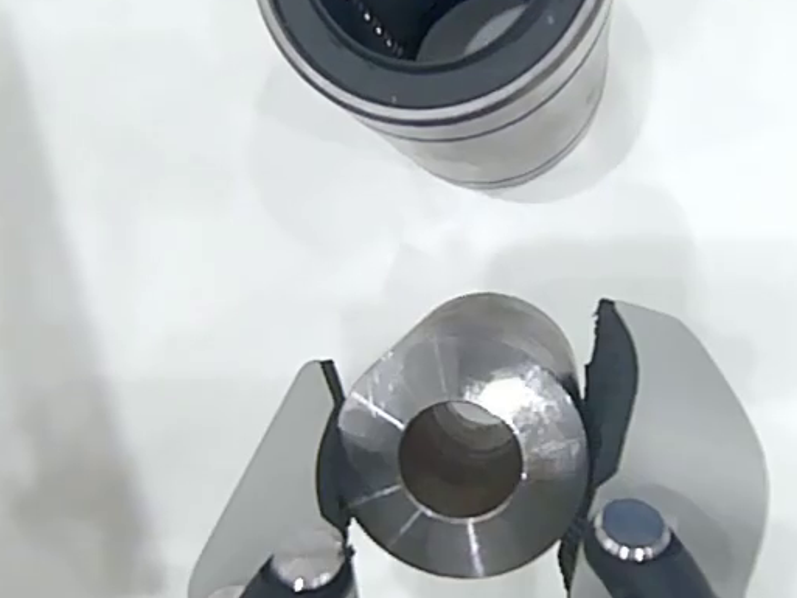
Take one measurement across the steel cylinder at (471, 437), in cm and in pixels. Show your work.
Real size ≈ 3.3 cm
Edge pixels: (346, 459), (581, 418)
Apparent size = √((581 − 346)² + (459 − 418)²) = 239 px
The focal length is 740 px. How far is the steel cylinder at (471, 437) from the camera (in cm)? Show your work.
Distance from the camera = focal length × real size ÷ apparent size = 740 × 3.3 ÷ 239 = 10.2 cm
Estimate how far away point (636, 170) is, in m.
0.159
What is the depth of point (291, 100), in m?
0.170
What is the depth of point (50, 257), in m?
0.185
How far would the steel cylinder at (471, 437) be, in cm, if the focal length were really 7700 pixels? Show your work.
Distance from the camera = focal length × real size ÷ apparent size = 7700 × 3.3 ÷ 239 = 106.3 cm
